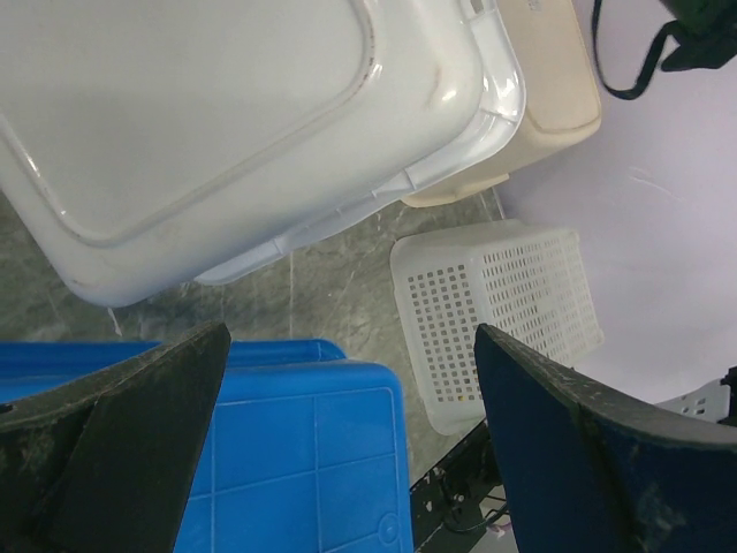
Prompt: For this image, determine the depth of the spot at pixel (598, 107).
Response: 59.2 centimeters

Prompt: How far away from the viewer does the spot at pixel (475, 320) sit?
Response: 52.5 centimeters

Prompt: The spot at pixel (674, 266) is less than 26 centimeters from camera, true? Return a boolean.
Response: false

